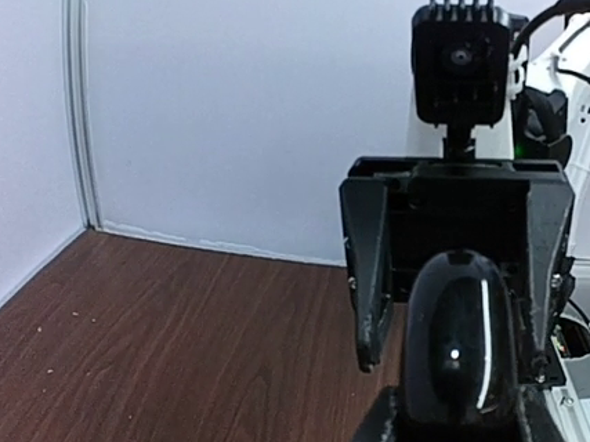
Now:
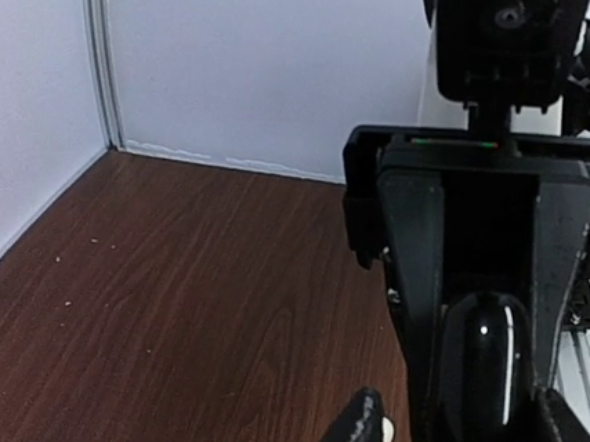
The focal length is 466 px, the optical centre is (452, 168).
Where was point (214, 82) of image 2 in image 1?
[188, 166]
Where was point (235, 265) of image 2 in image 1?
[212, 339]
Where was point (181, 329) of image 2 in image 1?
[161, 397]
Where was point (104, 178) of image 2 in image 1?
[83, 256]
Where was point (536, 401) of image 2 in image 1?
on the gripper
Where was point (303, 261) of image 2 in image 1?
[276, 335]
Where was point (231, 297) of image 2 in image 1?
[208, 368]
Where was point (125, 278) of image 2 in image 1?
[105, 349]
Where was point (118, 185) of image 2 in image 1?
[97, 263]
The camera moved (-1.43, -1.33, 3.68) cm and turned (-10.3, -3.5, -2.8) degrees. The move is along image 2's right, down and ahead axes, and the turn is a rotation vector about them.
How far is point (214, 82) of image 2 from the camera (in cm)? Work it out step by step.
Match in image 1: (188, 166)
Lens distortion: too large to triangulate
Depth ≈ 67.7 cm
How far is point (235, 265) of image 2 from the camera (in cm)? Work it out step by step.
Match in image 1: (212, 339)
Lens distortion: too large to triangulate
Depth ≈ 51.0 cm
